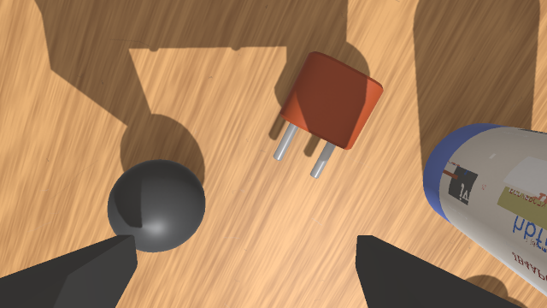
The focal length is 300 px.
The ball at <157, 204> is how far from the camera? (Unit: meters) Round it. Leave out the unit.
0.11
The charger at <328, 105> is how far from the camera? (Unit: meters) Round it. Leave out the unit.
0.12
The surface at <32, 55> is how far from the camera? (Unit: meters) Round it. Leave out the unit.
0.13
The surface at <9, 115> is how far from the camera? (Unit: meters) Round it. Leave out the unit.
0.14
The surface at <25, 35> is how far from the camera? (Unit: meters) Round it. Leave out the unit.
0.13
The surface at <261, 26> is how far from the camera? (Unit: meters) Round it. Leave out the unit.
0.13
